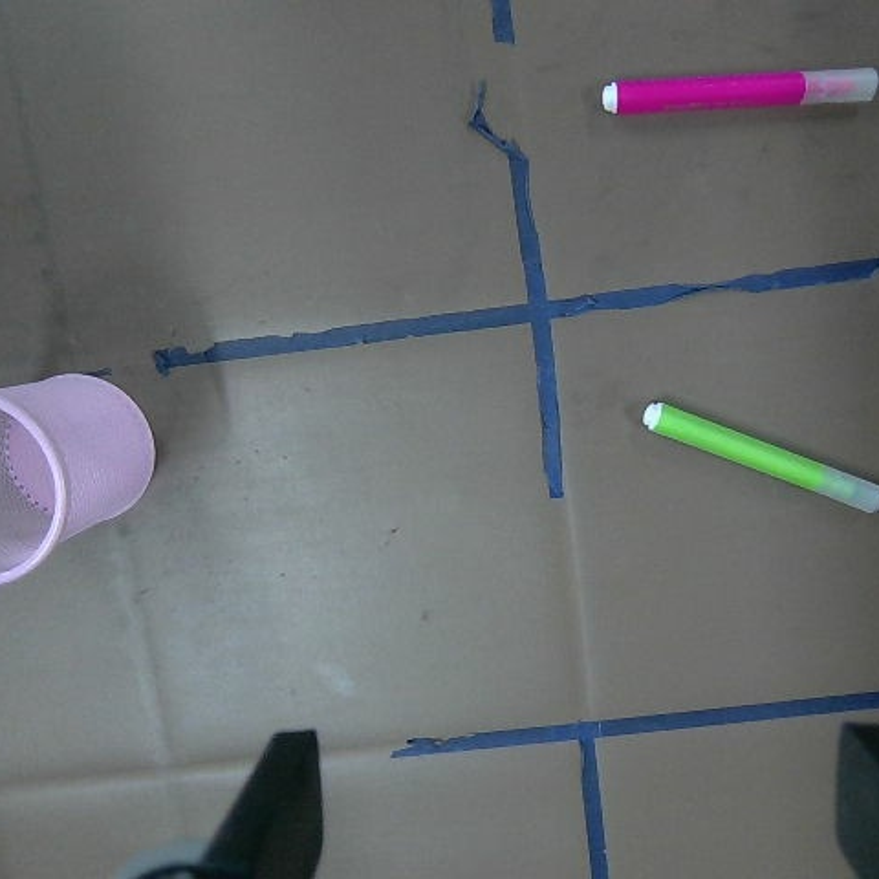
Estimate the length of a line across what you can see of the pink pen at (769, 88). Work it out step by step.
Real size ≈ 13.5 cm
Edges: (602, 98), (877, 83)
Size in the image = √((877 − 602)² + (98 − 83)²) = 275 px
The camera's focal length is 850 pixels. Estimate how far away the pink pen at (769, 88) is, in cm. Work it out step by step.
Distance = focal length × real size / size in the image = 850 × 13.5 / 275 = 41.7 cm
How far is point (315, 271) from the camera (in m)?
0.448
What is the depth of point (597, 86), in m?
0.430
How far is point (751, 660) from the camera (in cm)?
47.8
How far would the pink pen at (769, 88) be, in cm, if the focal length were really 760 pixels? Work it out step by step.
Distance = focal length × real size / size in the image = 760 × 13.5 / 275 = 37.3 cm
